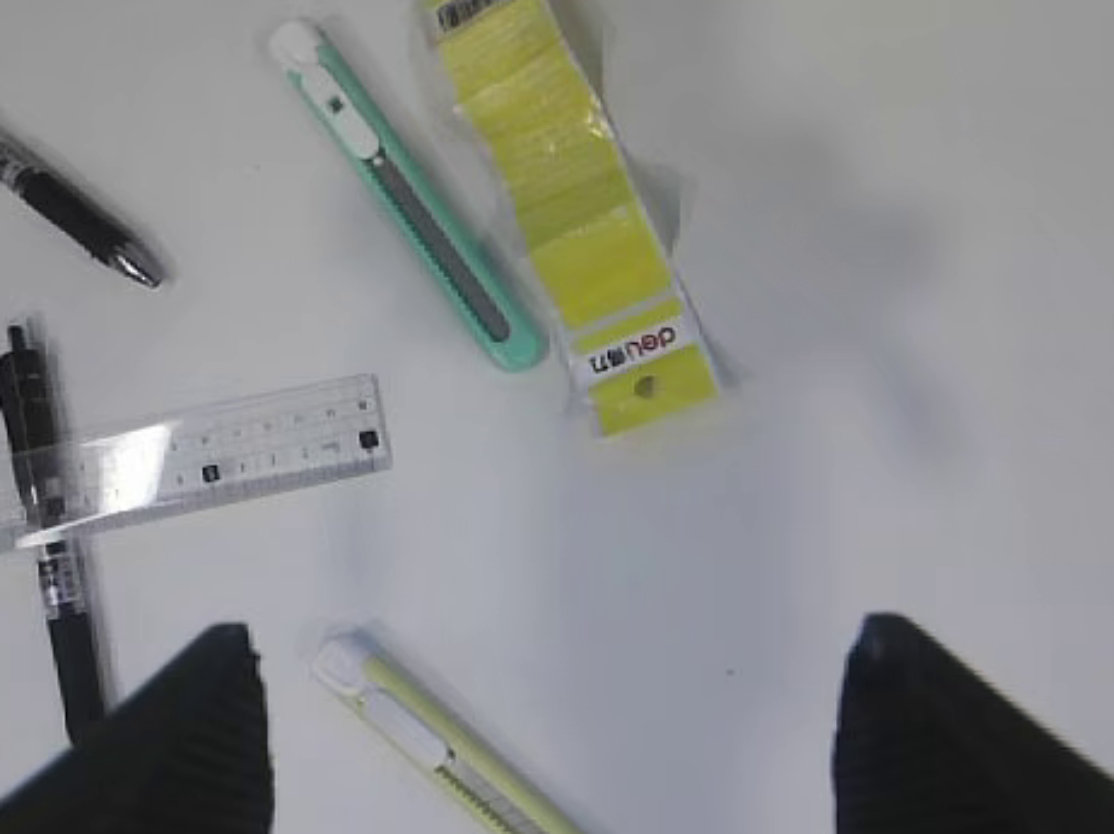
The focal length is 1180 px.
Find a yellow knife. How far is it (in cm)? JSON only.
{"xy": [502, 799], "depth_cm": 33.2}
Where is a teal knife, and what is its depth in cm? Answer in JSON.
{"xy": [401, 198], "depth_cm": 35.0}
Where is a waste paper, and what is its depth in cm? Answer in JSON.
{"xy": [563, 198], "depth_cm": 33.9}
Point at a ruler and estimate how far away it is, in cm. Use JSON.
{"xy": [138, 466], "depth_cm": 36.8}
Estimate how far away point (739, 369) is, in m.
0.333
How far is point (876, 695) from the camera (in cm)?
10.5
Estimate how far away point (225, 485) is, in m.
0.363
